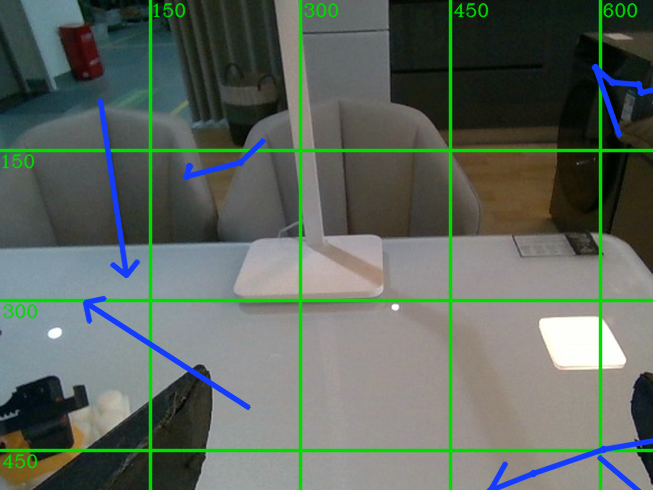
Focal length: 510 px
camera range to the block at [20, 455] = 15 inches
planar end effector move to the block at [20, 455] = left by 11 inches / down by 9 inches
